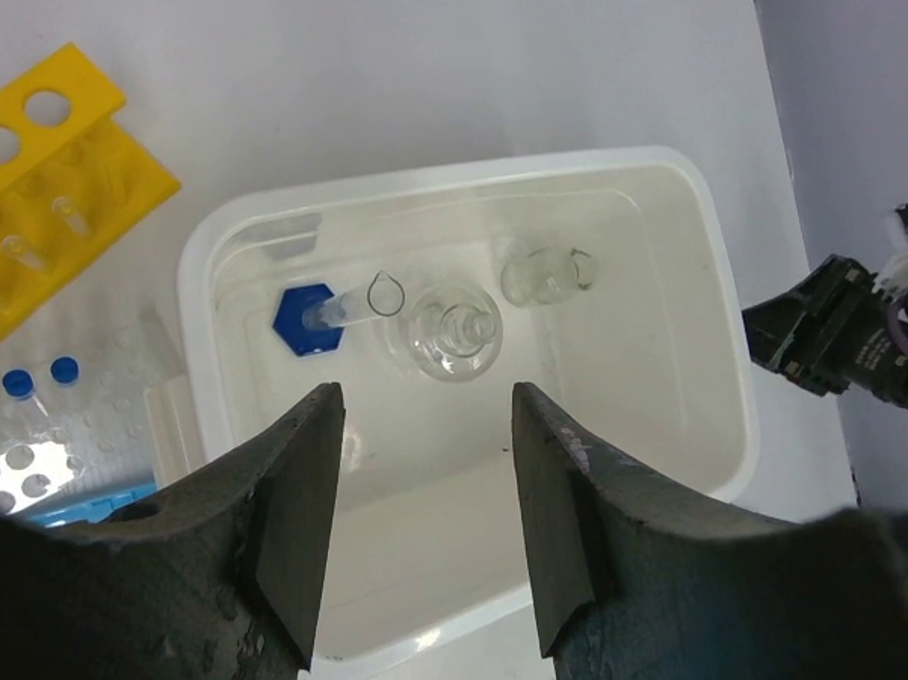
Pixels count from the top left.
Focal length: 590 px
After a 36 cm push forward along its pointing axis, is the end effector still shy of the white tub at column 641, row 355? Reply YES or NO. NO.
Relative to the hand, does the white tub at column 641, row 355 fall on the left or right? Pretty sure it's right.
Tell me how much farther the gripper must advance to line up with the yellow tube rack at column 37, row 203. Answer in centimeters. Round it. 21 cm ahead.
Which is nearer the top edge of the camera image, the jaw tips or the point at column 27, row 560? The jaw tips are closer to the top edge than the point at column 27, row 560.
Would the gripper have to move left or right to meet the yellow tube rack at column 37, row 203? I'm going with left.
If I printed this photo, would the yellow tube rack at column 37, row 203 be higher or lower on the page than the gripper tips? In the photo, the yellow tube rack at column 37, row 203 appears higher than the gripper tips.
